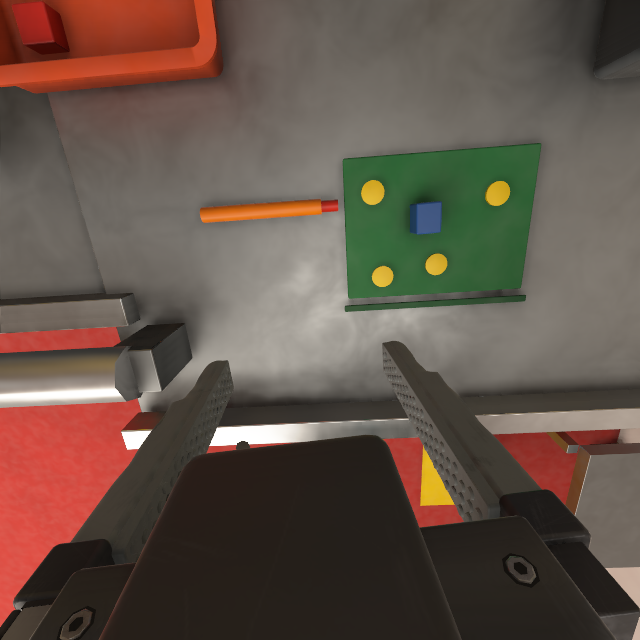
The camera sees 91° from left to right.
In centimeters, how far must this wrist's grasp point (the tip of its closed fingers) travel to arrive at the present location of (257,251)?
23.0

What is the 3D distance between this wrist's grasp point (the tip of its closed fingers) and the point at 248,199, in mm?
246

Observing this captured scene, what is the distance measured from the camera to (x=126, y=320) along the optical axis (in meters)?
0.366

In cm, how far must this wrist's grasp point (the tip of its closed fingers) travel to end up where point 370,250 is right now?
21.9

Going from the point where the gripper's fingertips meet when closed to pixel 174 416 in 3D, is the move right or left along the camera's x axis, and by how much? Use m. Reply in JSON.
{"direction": "left", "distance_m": 0.047}

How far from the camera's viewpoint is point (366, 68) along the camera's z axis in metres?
0.302

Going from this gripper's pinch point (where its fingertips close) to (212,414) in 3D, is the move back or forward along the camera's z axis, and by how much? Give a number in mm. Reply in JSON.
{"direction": "back", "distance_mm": 37}

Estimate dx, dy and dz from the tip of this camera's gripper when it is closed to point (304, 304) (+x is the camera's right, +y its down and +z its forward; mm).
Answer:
(-12, -43, 214)

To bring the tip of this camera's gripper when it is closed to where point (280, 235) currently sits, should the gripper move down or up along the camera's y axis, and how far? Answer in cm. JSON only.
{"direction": "up", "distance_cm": 12.0}

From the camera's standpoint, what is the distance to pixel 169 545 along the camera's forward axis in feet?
0.111

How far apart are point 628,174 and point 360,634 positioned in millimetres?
475

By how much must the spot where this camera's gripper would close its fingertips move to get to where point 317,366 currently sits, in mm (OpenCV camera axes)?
(4, 37, 241)

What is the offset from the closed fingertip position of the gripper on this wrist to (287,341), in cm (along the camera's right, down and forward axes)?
(-3.5, 0.3, 23.0)

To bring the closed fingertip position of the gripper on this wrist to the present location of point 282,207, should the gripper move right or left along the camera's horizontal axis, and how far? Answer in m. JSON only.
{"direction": "left", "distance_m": 0.033}

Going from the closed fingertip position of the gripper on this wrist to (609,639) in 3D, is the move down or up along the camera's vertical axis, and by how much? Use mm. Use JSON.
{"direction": "down", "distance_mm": 16}

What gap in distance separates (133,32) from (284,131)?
0.528ft

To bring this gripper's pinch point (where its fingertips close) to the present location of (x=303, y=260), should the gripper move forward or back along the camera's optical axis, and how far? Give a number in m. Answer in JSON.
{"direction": "forward", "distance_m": 0.197}

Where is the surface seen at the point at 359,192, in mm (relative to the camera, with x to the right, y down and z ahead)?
(42, -135, 331)

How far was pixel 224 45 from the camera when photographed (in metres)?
0.299

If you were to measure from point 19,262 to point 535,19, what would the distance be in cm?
60.9
